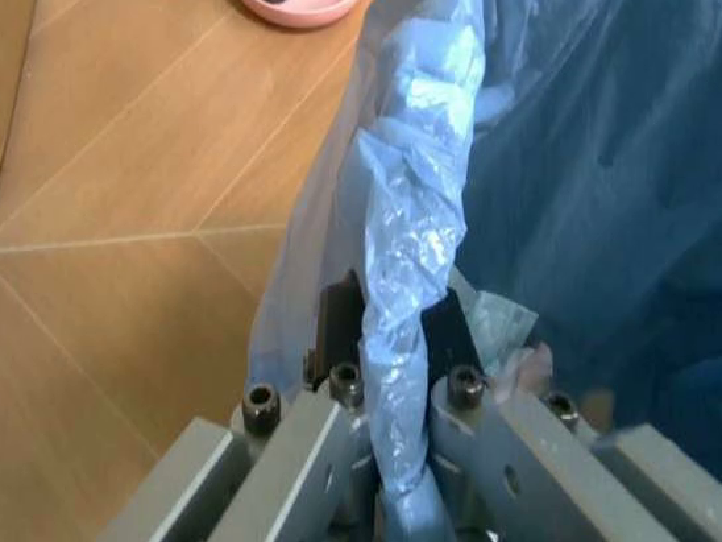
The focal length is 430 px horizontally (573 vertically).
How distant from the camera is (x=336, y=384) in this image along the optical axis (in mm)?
91

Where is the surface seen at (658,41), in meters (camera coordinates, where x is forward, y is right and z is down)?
(0.179, 0.124, -0.072)

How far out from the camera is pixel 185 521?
0.067m

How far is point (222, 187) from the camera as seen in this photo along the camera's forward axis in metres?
0.450

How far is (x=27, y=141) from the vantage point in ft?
1.392

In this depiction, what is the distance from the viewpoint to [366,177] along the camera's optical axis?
0.328 ft

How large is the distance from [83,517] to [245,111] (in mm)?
343

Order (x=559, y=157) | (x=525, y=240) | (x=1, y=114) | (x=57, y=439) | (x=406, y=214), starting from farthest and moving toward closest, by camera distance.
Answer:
1. (x=1, y=114)
2. (x=57, y=439)
3. (x=525, y=240)
4. (x=559, y=157)
5. (x=406, y=214)

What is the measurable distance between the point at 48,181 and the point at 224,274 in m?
0.196

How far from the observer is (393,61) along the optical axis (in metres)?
0.108

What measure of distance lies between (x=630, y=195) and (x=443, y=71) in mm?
155

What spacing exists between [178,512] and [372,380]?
0.042 meters

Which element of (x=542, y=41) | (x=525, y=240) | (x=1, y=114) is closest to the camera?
(x=542, y=41)

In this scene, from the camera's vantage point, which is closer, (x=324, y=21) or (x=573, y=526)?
(x=573, y=526)

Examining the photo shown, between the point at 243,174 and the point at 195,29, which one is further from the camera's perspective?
the point at 195,29

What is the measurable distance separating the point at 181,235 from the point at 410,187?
378mm

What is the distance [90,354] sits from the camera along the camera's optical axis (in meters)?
0.371

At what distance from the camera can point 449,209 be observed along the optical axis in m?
0.103

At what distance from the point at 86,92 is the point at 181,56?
0.109 metres

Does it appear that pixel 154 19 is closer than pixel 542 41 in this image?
No

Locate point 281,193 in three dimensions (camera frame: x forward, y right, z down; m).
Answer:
(0.462, -0.088, -0.064)

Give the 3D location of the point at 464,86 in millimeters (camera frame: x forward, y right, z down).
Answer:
(108, 26, -35)

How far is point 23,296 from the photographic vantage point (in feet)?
1.232
